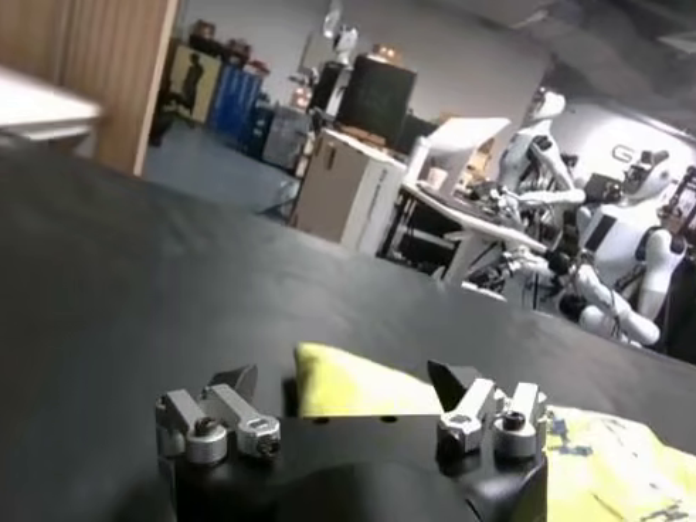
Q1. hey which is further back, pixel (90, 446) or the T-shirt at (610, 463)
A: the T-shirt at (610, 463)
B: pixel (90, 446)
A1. A: the T-shirt at (610, 463)

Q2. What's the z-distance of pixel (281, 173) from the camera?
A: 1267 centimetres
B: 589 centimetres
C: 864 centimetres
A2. B: 589 centimetres

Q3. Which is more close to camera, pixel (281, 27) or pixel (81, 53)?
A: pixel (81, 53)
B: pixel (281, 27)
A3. A: pixel (81, 53)

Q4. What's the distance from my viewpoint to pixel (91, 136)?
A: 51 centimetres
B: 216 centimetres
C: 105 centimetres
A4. C: 105 centimetres

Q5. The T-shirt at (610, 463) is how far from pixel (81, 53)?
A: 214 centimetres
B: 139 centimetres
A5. B: 139 centimetres

